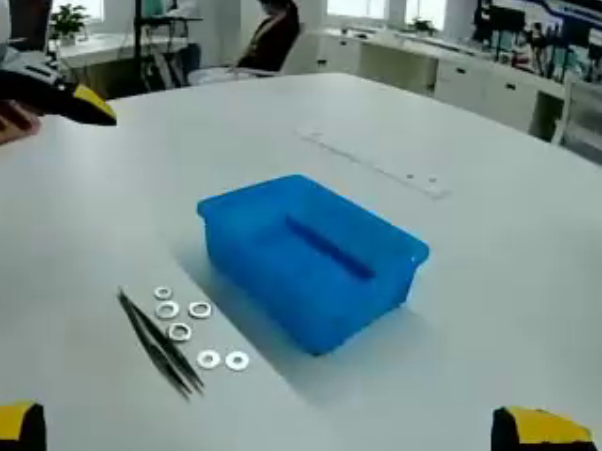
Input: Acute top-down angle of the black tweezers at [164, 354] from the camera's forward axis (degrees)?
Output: Approx. 52°.
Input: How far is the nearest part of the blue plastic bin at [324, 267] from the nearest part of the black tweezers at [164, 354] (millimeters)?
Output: Approx. 68mm.
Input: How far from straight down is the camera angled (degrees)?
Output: Approx. 59°.
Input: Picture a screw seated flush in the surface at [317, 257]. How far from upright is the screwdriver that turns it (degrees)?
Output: Approx. 2°.
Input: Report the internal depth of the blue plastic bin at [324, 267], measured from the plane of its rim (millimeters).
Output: Approx. 50mm.
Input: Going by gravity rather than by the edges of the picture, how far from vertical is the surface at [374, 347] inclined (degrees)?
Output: Approx. 90°.
